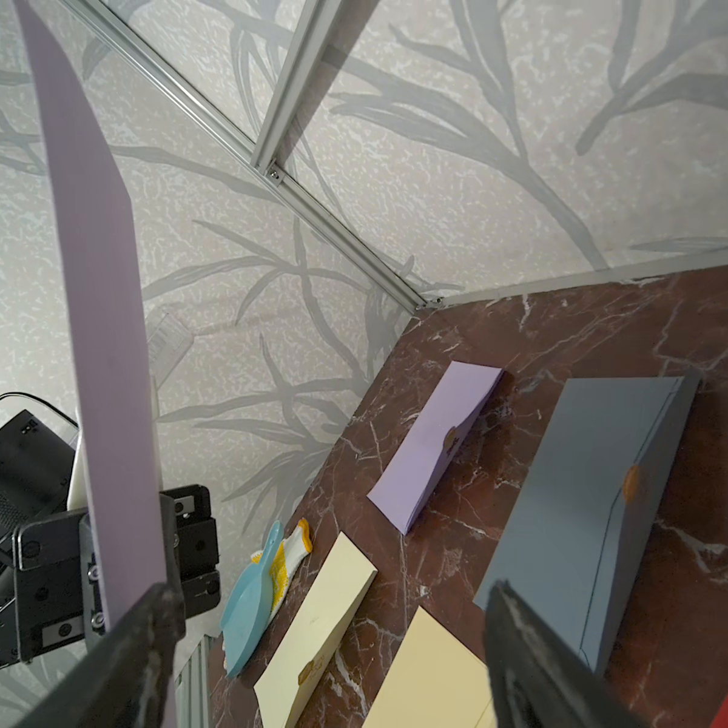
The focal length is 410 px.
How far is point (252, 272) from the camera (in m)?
0.76
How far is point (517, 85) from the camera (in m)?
0.37
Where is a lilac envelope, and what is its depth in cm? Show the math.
Position in the image: (401, 483)
Edge pixels: (386, 515), (478, 365)
Size in pixels = sqrt((478 - 386)^2 + (515 - 365)^2) = 176 px
Physical size ≈ 21.9 cm
Distance = focal length * physical size / size in pixels = 410 * 21.9 / 176 = 51.0 cm
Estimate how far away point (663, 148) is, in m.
0.34
